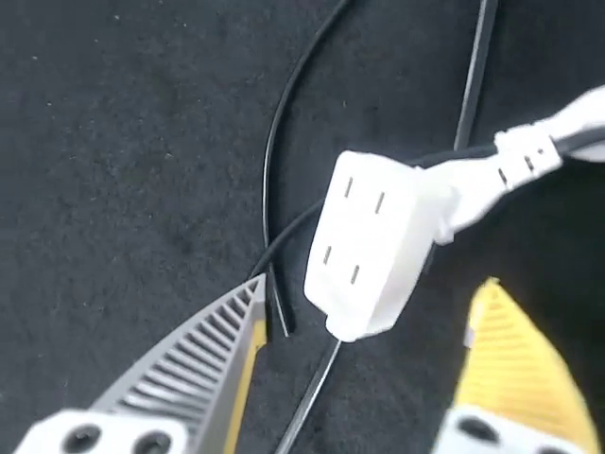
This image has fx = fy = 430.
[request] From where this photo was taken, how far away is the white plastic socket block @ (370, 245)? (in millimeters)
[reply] 112 millimeters.
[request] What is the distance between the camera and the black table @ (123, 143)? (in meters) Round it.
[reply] 0.17 meters.
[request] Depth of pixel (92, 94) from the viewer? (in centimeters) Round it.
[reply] 17 centimeters.
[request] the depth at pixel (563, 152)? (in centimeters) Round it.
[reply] 11 centimeters.
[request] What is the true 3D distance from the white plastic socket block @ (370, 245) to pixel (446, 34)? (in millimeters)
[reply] 79 millimeters.
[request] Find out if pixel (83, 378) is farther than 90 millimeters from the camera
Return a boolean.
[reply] True
